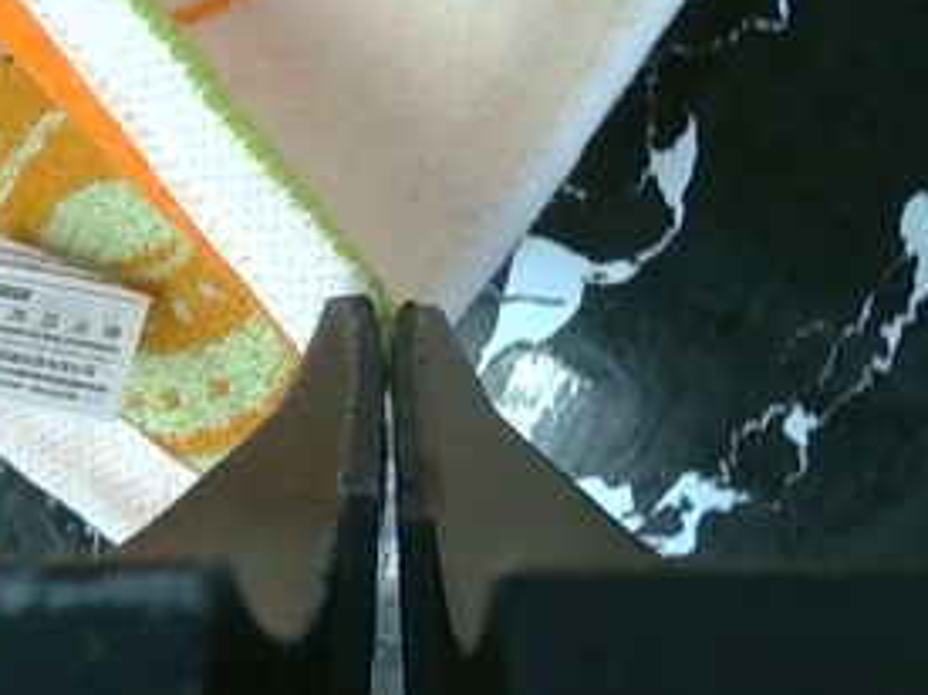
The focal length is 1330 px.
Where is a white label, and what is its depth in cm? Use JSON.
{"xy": [48, 325], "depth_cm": 22.1}
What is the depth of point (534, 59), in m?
0.19
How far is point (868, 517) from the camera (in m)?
0.21
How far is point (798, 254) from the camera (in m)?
0.20
